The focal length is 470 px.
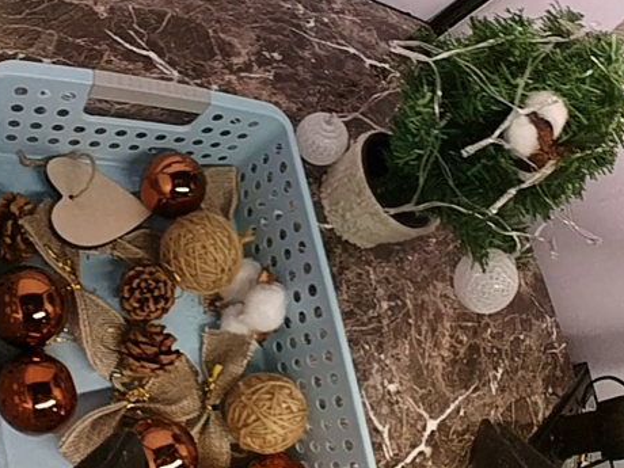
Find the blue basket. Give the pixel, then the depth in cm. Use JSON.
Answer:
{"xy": [345, 406], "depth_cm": 27.8}

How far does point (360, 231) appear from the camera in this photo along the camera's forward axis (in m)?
0.423

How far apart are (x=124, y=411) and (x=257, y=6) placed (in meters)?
0.452

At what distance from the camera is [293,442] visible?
0.916ft

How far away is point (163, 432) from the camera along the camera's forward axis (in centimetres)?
23.8

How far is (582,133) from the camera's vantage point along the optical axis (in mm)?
295

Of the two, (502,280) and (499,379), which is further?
(499,379)

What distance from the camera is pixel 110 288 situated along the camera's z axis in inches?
11.16

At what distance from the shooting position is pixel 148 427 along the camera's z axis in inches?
9.28

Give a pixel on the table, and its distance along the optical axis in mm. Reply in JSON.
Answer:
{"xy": [446, 345], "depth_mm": 490}

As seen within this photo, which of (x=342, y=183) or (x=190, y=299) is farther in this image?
(x=342, y=183)

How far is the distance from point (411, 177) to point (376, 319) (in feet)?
0.462

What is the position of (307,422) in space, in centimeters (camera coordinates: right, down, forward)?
(-0.3, 12.9, 30.1)

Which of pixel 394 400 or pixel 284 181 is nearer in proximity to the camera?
pixel 284 181

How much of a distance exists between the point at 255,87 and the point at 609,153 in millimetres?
327

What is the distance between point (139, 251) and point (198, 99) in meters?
0.106

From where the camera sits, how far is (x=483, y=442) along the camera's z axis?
0.091 m

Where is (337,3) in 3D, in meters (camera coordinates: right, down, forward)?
(0.038, -0.335, 0.622)

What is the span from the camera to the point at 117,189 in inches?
11.91
